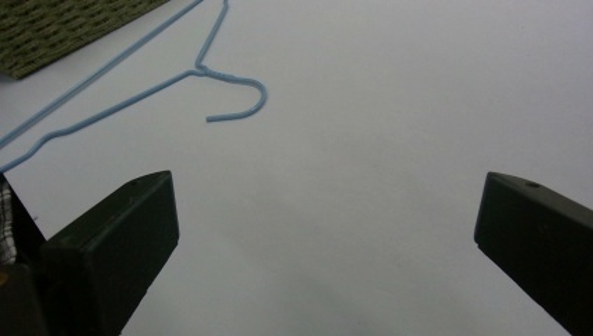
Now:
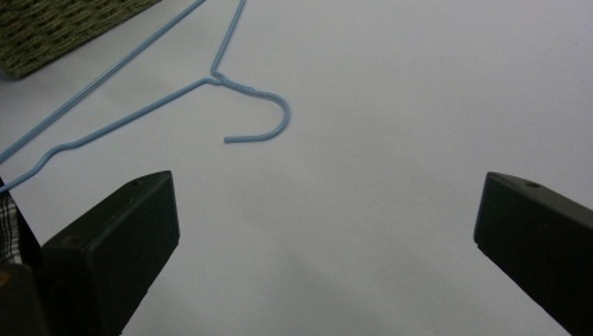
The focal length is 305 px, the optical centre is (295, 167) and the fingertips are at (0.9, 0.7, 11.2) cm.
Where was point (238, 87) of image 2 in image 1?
[220, 76]
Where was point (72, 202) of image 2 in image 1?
[65, 185]
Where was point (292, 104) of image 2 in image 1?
[269, 88]
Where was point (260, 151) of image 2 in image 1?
[239, 128]
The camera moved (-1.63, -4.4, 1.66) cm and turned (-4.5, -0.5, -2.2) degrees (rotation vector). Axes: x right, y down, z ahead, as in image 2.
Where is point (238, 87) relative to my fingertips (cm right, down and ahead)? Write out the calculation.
In image 1: (220, 76)
Lens distortion: small
Corrected for the turn = (220, 76) rotated by (4.5, 0.5, 2.2) degrees = (225, 47)
Disparity in y = 47 - 87 = -40 px
Pixels from centre = 47 - 167 = -120 px
Depth = (focal length · move down - pixels from centre · move ahead) / disparity = (305 · (-4.4) - (-120) · 1.66) / (-40) = (-1342 - (-199.2)) / (-40) = -1142.8 / (-40) = 28.6 cm
Right of the camera = (x - centre x) · depth / focal length = (238 - 295) · 28.6 / 305 = -5.3 cm
Down from the camera = (y - centre y) · depth / focal length = (87 - 167) · 28.6 / 305 = -7.5 cm
Offset = (right, down, depth) - fingertips = (-5.3, -7.5, 28.6) - (0.9, 0.7, 11.2) = (-6.2, -8.2, 17.4) cm
Between the fingers? no
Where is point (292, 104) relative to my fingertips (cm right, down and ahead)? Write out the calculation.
In image 1: (269, 88)
Lens distortion: small
Corrected for the turn = (269, 88) rotated by (4.5, 0.5, 2.2) degrees = (275, 61)
Disparity in y = 61 - 104 = -43 px
Pixels from centre = 61 - 167 = -106 px
Depth = (focal length · move down - pixels from centre · move ahead) / disparity = (305 · (-4.4) - (-106) · 1.66) / (-43) = (-1342 - (-175.96)) / (-43) = -1166.04 / (-43) = 27.1 cm
Right of the camera = (x - centre x) · depth / focal length = (292 - 295) · 27.1 / 305 = -0.3 cm
Down from the camera = (y - centre y) · depth / focal length = (104 - 167) · 27.1 / 305 = -5.6 cm
Offset = (right, down, depth) - fingertips = (-0.3, -5.6, 27.1) - (0.9, 0.7, 11.2) = (-1.2, -6.3, 15.9) cm
Between the fingers? no
